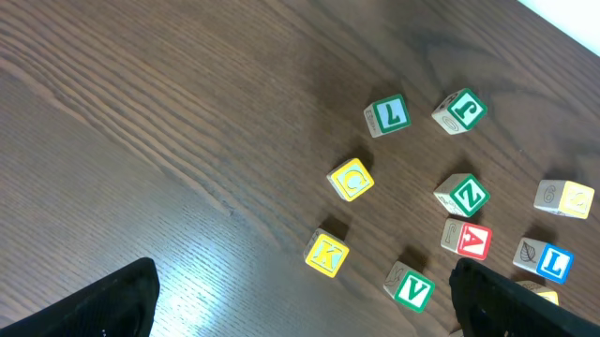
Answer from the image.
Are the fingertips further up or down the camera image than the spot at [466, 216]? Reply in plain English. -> The fingertips are further down in the camera image.
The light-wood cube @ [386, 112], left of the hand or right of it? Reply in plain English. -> Horizontally, the light-wood cube @ [386, 112] is offset from the gripper to the right.
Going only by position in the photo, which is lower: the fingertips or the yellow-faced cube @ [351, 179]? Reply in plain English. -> In the photo, the fingertips appear lower than the yellow-faced cube @ [351, 179].
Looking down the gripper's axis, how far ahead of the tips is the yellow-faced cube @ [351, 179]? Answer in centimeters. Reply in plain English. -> The remaining forward travel before the fingers are even with the yellow-faced cube @ [351, 179] is 17.2 cm.
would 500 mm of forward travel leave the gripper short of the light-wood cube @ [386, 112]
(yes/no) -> no
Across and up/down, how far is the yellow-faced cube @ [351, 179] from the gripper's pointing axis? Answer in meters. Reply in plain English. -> The alignment correction needed for the yellow-faced cube @ [351, 179] in the gripper's frame is 0.044 m right and 0.057 m down.
